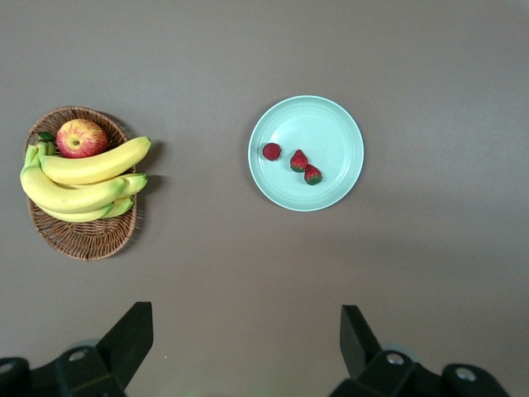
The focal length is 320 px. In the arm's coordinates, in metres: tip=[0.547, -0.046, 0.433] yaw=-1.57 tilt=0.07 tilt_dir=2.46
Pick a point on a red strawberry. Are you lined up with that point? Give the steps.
Red strawberry: at (298, 161)
Going straight down, the gripper lands at: (271, 202)
Gap right in the picture: about 0.049 m
Gap up in the picture: about 0.075 m
Picture right, in the arm's axes = (cos(yaw), sin(yaw)) = (cos(-1.57), sin(-1.57)) = (0.001, -1.000)
Picture up, in the arm's axes = (-sin(yaw), cos(yaw)) = (1.000, 0.001)
Move = gap right * picture right + gap up * picture up = 0.049 * (0.001, -1.000) + 0.075 * (1.000, 0.001) = (0.075, -0.049) m
Target = tip + move = (0.547, -0.046) + (0.075, -0.049) = (0.622, -0.095) m
Length of the move = sqrt(0.075^2 + (-0.049)^2) = 0.090 m
Lined up (within 0.02 m)? 0.090 >= 0.02, so no
